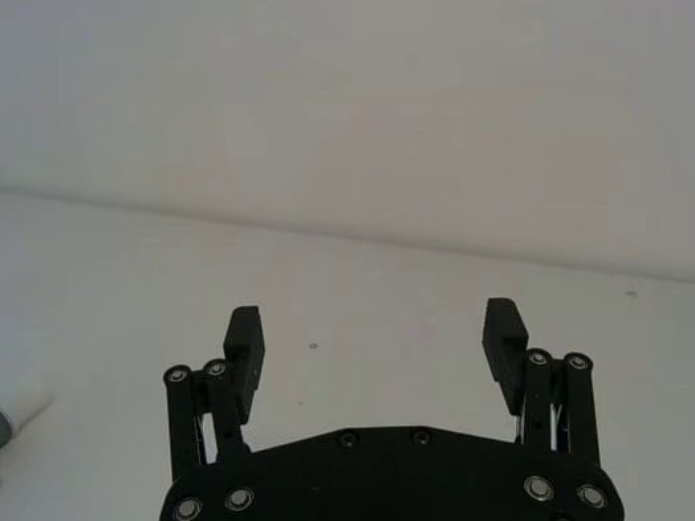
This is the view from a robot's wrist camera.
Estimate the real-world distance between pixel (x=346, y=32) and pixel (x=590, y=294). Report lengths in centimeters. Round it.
~27 cm
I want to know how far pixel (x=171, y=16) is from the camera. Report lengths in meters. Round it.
~0.42 m
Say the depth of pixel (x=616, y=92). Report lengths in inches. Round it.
~15 in
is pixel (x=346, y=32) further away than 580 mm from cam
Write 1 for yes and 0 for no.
0
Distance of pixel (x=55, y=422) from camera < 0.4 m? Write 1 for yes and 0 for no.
1
